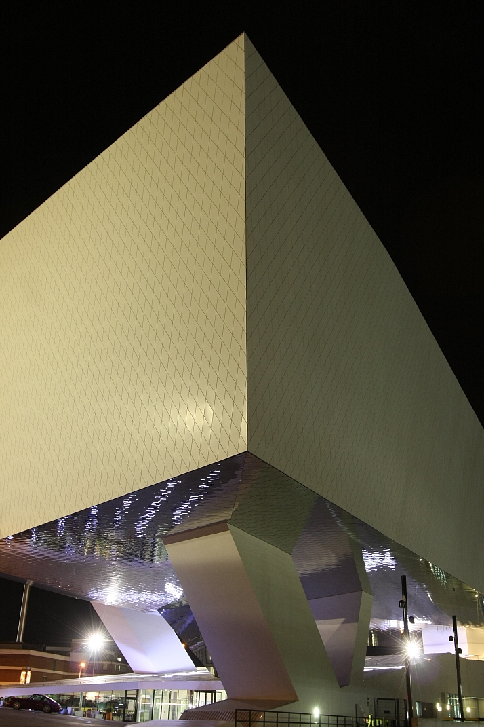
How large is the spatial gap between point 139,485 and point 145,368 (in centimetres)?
343

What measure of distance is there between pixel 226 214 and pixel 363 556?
1661 cm

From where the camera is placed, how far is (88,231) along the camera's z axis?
75.2 feet

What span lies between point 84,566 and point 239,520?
11.5 m

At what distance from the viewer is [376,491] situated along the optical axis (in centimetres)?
2454

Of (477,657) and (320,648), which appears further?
(477,657)

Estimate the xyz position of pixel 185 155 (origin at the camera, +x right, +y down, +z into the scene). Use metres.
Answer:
(-1.61, -5.90, 19.03)

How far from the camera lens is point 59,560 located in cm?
2886

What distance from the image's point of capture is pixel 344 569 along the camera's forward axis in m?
28.9

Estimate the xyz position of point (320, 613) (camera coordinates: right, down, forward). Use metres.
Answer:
(3.61, 11.53, 30.49)

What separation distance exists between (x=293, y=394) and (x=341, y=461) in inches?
161

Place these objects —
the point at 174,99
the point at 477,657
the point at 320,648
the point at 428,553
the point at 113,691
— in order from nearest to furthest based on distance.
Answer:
the point at 174,99 < the point at 320,648 < the point at 428,553 < the point at 113,691 < the point at 477,657

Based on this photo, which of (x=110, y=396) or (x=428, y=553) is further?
(x=428, y=553)

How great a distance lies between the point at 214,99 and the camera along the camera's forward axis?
1844cm

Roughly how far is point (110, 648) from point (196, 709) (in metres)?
54.7

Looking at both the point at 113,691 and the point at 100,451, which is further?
the point at 113,691

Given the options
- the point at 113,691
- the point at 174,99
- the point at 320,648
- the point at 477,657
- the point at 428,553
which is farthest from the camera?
the point at 477,657

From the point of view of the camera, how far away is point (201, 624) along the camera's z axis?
22.6 metres

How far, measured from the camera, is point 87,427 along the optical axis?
22.1m

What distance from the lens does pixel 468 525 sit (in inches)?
1456

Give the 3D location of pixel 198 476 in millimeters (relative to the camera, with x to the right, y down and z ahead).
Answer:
(-1200, 3108, 18222)

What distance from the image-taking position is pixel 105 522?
22.7 meters

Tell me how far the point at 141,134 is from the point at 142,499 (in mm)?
11236
